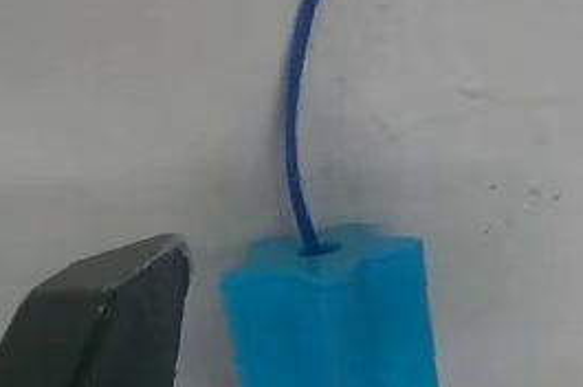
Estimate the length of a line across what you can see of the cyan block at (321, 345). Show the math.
True span ~ 3.1 cm
Endpoints: (237, 360), (430, 326)
Apparent span = sqrt((430 - 237)**2 + (360 - 326)**2) = 196 px
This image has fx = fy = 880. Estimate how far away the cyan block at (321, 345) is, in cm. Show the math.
Distance = focal length * true span / apparent span = 880 * 3.1 / 196 = 13.9 cm
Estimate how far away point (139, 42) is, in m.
0.145
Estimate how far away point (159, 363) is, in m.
0.091
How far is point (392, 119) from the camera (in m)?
0.155
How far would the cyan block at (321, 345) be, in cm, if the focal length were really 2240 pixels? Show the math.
Distance = focal length * true span / apparent span = 2240 * 3.1 / 196 = 35.4 cm
